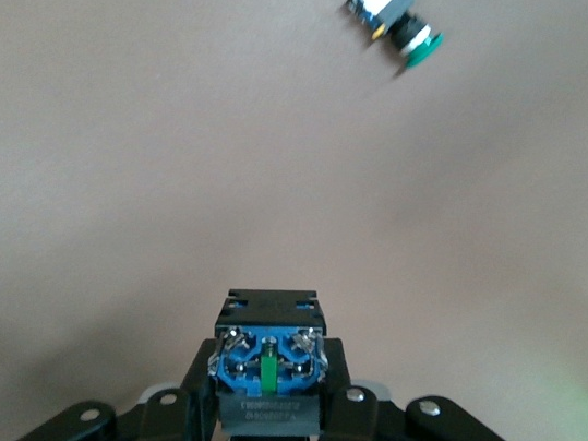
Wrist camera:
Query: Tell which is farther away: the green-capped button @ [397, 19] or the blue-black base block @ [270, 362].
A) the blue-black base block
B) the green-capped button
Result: B
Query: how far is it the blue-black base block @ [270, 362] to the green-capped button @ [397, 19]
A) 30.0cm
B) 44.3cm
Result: A
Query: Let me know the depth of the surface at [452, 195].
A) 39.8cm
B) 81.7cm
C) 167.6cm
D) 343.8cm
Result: A
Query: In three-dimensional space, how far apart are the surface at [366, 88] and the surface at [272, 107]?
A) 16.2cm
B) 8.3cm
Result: B
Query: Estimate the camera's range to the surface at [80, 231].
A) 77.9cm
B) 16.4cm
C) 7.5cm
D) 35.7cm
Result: D
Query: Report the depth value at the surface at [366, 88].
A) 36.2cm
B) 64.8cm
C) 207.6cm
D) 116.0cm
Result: A
